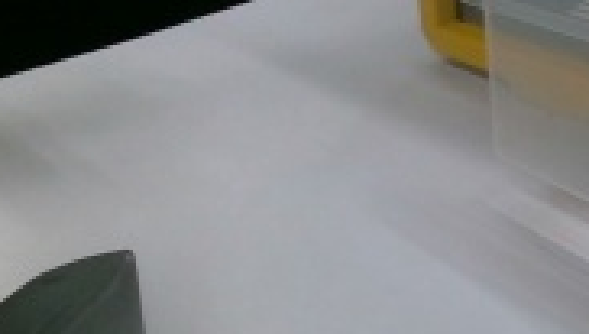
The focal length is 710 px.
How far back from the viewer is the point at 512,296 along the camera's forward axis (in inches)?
9.34

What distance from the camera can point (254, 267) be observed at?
28.1 cm

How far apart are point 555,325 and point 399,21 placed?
1.012 feet

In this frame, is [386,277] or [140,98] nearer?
[386,277]

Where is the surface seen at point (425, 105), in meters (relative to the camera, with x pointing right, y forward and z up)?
(0.071, 0.375, 0.033)

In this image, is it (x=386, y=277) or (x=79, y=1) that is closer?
(x=386, y=277)

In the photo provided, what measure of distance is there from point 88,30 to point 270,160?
0.428 meters

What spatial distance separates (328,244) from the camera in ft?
0.932

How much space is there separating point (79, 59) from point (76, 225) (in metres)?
0.219

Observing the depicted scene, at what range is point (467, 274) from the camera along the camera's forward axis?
0.252 metres

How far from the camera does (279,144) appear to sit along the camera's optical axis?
365mm

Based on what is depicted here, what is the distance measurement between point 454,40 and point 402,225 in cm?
14.9

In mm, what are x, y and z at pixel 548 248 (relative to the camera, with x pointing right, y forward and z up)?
(97, 255, -31)

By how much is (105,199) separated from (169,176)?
31 mm

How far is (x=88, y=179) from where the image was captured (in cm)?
36.7

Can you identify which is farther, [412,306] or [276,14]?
[276,14]

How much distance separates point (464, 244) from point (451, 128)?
95mm

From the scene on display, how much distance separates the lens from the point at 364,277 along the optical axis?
0.263m

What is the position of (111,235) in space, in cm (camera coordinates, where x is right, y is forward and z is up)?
(-7.7, 32.1, -3.0)

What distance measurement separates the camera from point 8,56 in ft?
2.210

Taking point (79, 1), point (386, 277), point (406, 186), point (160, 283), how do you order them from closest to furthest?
point (386, 277)
point (160, 283)
point (406, 186)
point (79, 1)

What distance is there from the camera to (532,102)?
0.239 meters

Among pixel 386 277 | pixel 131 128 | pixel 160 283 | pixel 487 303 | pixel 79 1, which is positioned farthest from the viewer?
pixel 79 1
